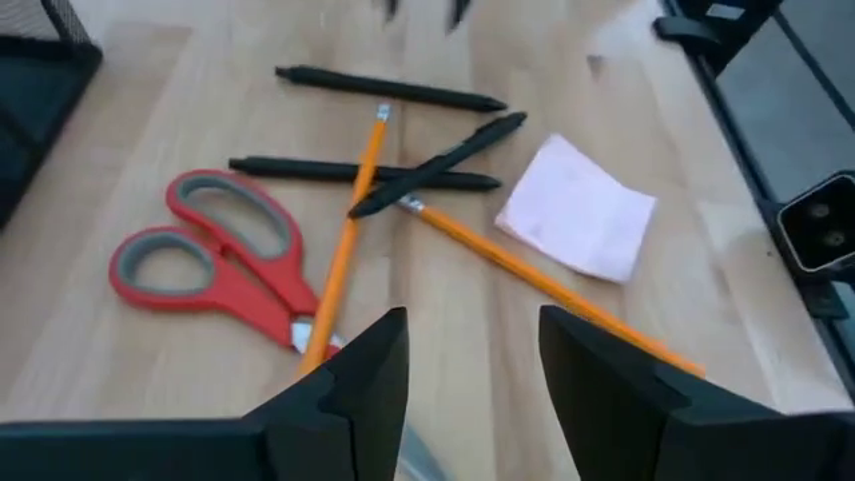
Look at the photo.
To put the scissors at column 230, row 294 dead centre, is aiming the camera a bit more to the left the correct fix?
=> Yes.
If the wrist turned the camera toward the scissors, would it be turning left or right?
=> Left.
